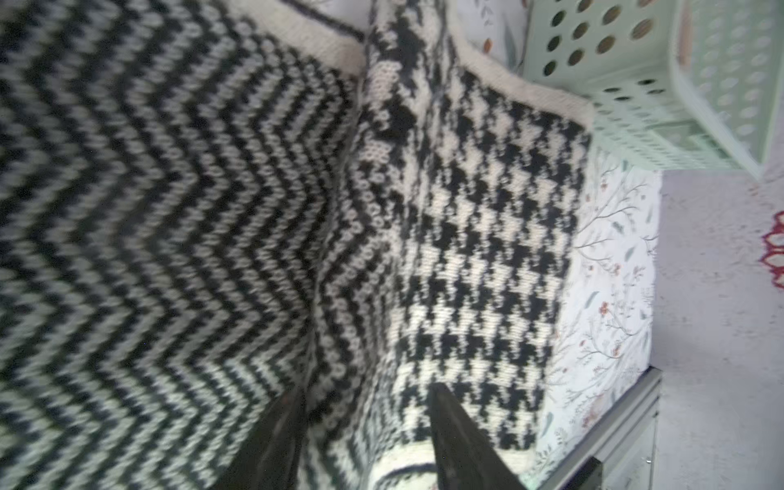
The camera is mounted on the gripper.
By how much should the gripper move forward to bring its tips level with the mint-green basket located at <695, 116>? 11.2 cm
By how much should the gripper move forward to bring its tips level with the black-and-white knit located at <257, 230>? 4.2 cm
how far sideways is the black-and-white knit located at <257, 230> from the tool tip 4.8 cm left
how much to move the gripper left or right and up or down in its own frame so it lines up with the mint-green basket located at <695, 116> 18.9 cm right, 7.7 cm up
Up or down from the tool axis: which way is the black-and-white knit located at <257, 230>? up
